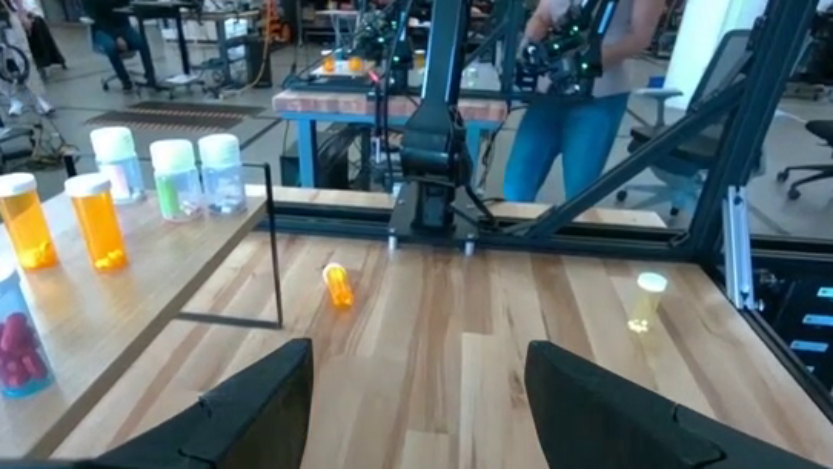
Q1. In which direction and by how much should the end effector translate sideways to align with the small bottle at column 219, row 145?
A. right 0.151 m
B. left 0.151 m
A1. B. left 0.151 m

Q2. In which direction and by how much should the end effector translate sideways to align with the yellow medicine bottle at column 9, row 188?
A. left 0.254 m
B. right 0.254 m
A2. A. left 0.254 m

Q3. Camera frame question: should the TCP go up or down to point at the small bottle at column 219, row 145?
A. up
B. down
A3. A. up

